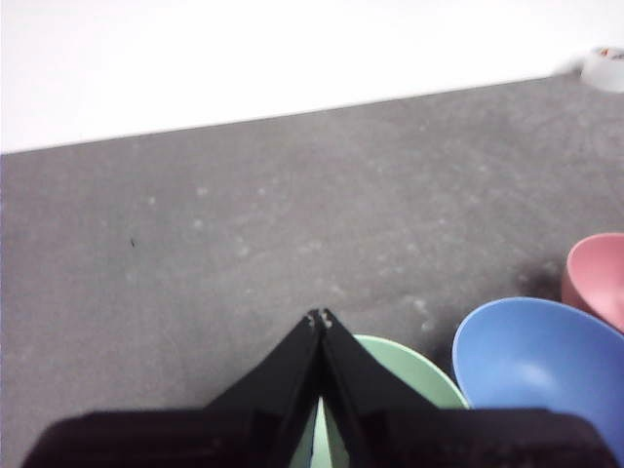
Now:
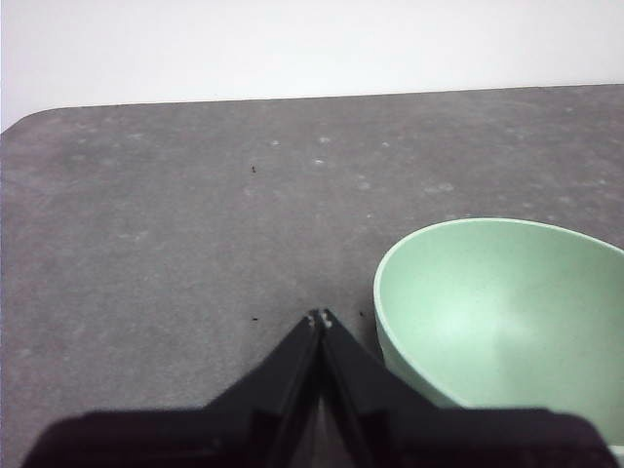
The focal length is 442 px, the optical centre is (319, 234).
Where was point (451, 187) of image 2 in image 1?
[320, 244]
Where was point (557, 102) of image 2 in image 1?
[412, 120]
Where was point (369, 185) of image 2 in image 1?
[247, 250]
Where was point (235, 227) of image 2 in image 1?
[121, 326]
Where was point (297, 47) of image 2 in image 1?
[163, 82]
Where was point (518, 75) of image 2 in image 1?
[379, 89]
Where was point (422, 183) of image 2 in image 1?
[295, 242]
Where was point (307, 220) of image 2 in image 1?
[191, 306]
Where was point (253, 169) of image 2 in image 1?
[131, 242]
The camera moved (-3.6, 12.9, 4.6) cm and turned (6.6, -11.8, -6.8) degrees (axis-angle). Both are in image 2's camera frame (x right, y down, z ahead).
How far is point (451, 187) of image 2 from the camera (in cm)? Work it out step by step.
Match in image 1: (320, 244)
Lens distortion: small
With the camera's turn undone = (320, 244) rotated by (-6.6, 11.8, 6.8) degrees = (408, 302)
Disparity in y = 302 − 187 = 115 px
Pixels from centre = 302 − 234 = 68 px
Depth = (focal length × move down − pixels from centre × move ahead) ÷ disparity = (442 × 12.9 − 68 × 4.6) ÷ 115 = (5701.8 − 312.8) ÷ 115 = 5389 ÷ 115 = 46.9 cm
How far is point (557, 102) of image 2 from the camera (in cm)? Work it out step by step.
Match in image 1: (412, 120)
Lens distortion: small
With the camera's turn undone = (412, 120) rotated by (-6.6, 11.8, 6.8) degrees = (520, 185)
Disparity in y = 185 − 102 = 83 px
Pixels from centre = 185 − 234 = -49 px
Depth = (focal length × move down − pixels from centre × move ahead) ÷ disparity = (442 × 12.9 − (-49) × 4.6) ÷ 83 = (5701.8 − (-225.4)) ÷ 83 = 5927.2 ÷ 83 = 71.4 cm
